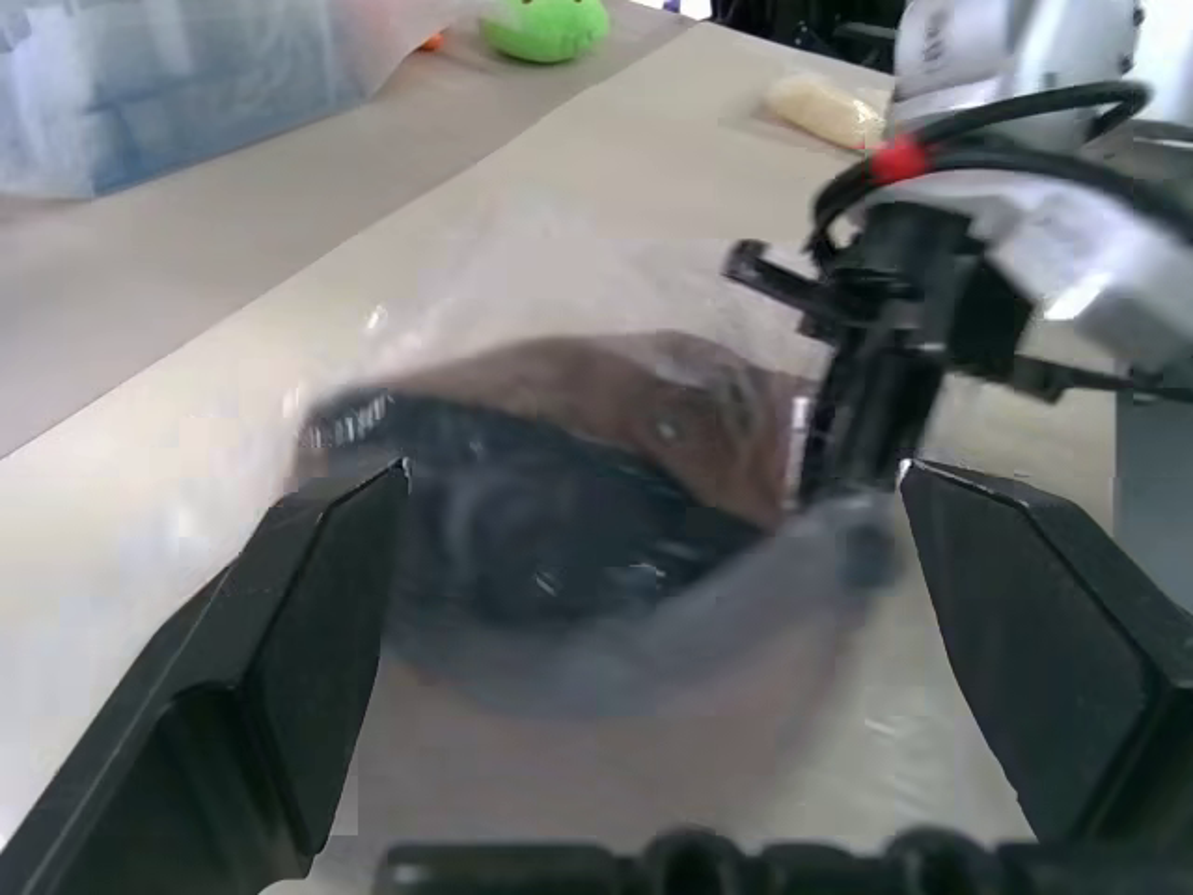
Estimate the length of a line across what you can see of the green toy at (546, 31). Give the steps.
Physical span ≈ 9.6 cm
Opposite edges: (481, 31), (606, 31)
Apparent span = 606 - 481 = 125 px
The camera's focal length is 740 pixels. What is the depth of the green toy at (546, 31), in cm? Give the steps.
Distance = focal length × physical span / apparent span = 740 × 9.6 / 125 = 56.8 cm
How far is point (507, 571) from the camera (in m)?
0.223
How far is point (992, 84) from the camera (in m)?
0.189
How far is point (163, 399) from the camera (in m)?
0.268
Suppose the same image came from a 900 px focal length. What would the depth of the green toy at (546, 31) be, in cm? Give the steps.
Distance = focal length × physical span / apparent span = 900 × 9.6 / 125 = 69.1 cm
